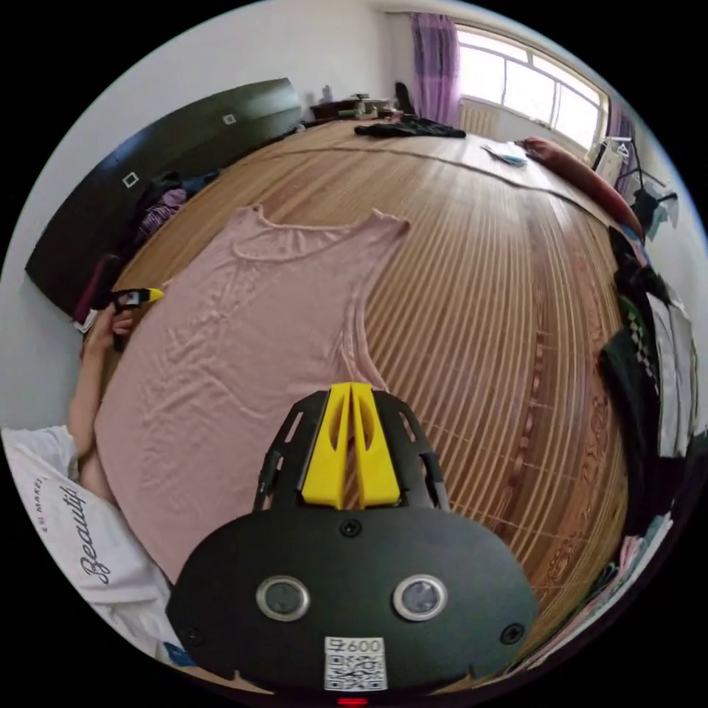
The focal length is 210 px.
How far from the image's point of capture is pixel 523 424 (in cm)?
17.9

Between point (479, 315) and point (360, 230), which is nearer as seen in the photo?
point (479, 315)

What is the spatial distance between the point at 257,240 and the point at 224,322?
192mm

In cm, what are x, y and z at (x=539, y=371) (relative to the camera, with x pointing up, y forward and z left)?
(-0.8, 19.3, -23.0)

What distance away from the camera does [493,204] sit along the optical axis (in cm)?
31.9

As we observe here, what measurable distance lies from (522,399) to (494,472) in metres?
0.089

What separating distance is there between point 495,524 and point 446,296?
279mm

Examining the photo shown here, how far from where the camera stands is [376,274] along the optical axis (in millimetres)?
276

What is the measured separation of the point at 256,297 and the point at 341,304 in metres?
0.138

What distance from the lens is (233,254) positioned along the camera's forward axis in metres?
0.342

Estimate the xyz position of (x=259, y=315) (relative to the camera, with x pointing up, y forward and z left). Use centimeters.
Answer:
(7.1, 27.6, 13.4)

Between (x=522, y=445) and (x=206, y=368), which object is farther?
(x=206, y=368)

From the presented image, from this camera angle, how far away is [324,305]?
268 mm

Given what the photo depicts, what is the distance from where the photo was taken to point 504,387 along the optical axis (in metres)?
0.200

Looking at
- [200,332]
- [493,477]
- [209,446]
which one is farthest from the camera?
[200,332]

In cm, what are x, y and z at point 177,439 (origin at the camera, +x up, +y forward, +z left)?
(-10.7, 22.1, 24.9)

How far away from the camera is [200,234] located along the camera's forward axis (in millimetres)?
418

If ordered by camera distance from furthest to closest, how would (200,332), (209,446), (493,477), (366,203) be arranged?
(366,203)
(200,332)
(209,446)
(493,477)

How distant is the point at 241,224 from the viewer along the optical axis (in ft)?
1.257

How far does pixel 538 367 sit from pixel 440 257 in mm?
208

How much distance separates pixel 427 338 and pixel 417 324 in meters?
0.021

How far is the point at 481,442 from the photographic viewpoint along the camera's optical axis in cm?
18.5
